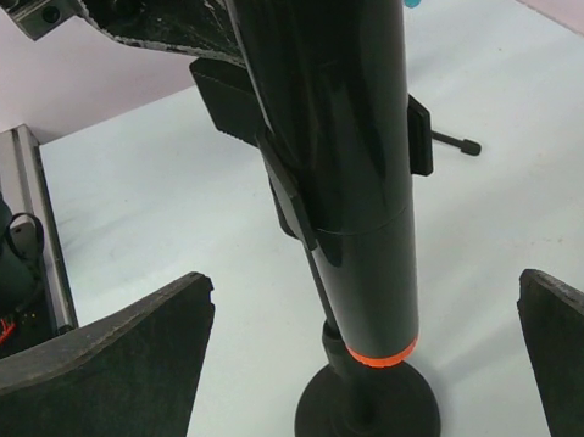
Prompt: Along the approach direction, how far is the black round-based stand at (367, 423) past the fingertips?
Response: 49 mm more.

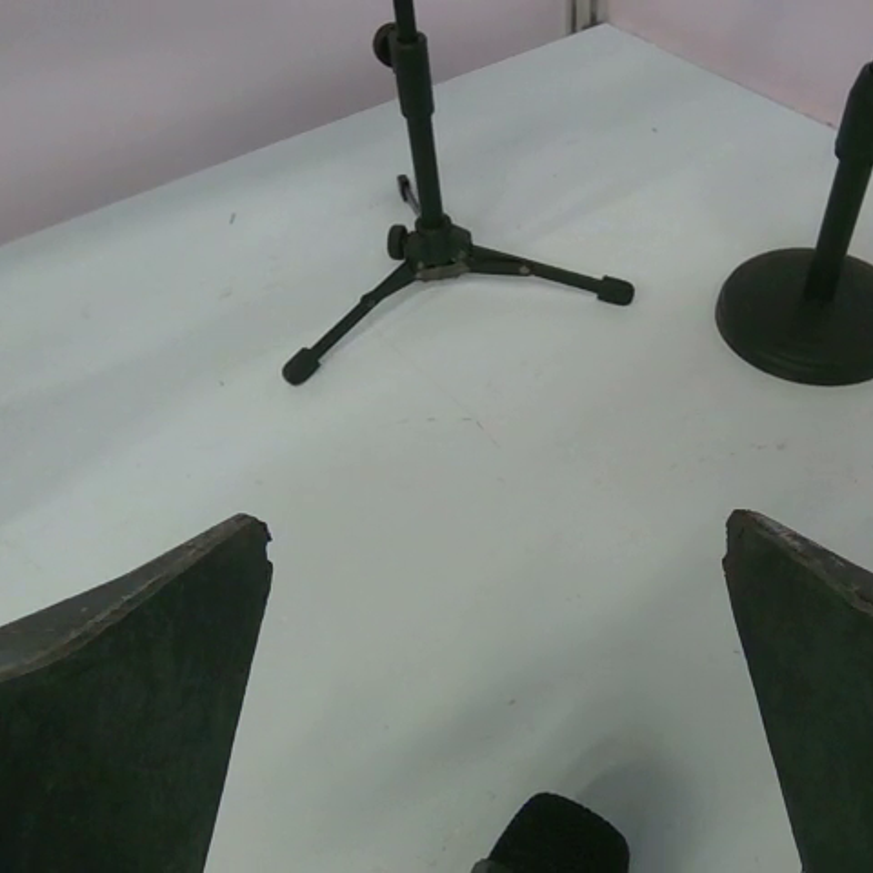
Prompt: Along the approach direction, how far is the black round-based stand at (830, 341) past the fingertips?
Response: 238 mm more.

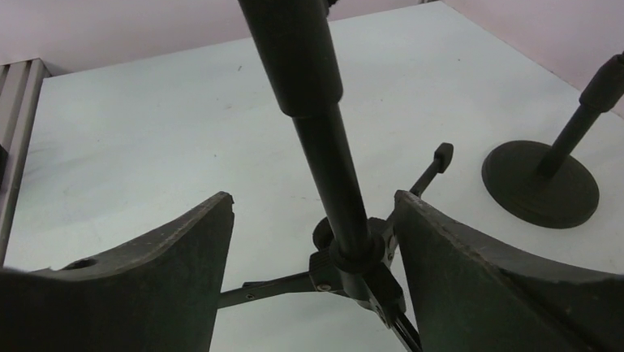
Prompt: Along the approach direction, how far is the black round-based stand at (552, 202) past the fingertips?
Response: 101 mm more.

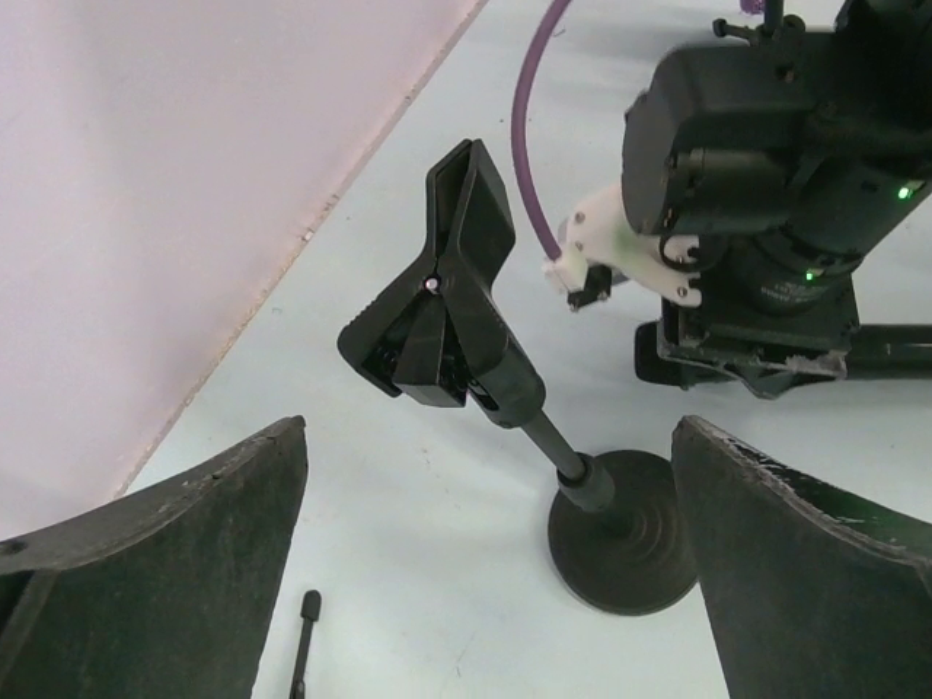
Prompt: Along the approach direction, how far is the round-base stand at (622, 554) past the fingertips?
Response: 81 mm more.

